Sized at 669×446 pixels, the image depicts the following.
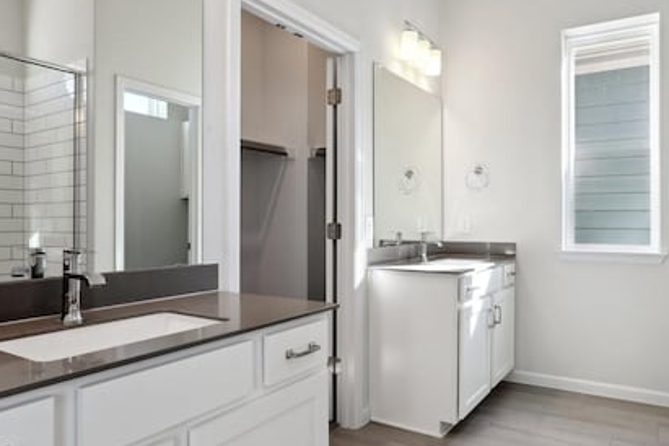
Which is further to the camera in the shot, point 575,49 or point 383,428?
point 575,49

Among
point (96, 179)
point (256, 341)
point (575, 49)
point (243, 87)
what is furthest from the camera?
point (243, 87)

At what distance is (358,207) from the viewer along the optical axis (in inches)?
103

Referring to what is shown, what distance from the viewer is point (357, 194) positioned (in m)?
2.61

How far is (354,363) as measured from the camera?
2.61 metres

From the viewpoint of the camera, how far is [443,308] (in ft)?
7.98

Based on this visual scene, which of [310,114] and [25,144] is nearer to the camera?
[25,144]

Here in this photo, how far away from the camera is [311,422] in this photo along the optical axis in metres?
1.45

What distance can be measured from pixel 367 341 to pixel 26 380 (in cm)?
201

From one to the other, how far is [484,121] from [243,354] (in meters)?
2.73

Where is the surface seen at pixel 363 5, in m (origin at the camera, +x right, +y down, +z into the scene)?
(0.18, -1.24, 2.70)

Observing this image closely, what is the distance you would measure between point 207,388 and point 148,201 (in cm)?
79

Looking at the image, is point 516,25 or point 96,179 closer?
point 96,179

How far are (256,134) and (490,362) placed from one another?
2.29 meters

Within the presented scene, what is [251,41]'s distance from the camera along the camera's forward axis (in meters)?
3.66

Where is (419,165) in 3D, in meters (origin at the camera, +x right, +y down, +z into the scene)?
(0.59, -0.40, 3.22)

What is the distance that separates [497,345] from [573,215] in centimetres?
105

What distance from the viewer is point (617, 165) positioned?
2928 millimetres

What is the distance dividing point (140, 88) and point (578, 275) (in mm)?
2753

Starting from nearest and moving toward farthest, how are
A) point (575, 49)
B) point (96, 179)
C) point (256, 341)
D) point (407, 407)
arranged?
point (256, 341) < point (96, 179) < point (407, 407) < point (575, 49)

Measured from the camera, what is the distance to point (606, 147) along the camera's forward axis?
117 inches

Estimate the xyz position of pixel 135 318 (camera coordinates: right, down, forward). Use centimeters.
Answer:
(-56, 27, 144)

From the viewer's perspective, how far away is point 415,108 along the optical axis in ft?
10.4
